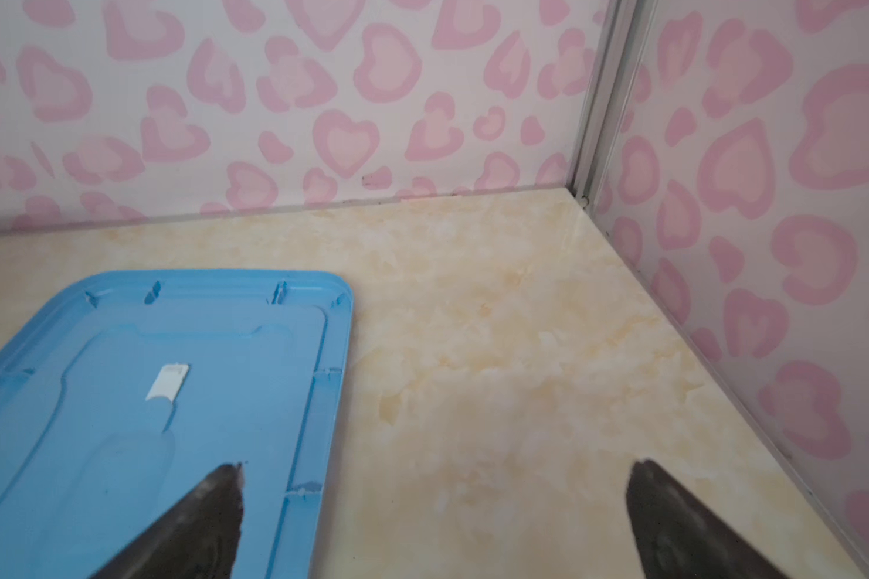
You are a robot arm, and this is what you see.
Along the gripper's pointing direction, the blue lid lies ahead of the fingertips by 3.9 inches.
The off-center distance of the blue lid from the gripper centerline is 9.0 inches to the left.
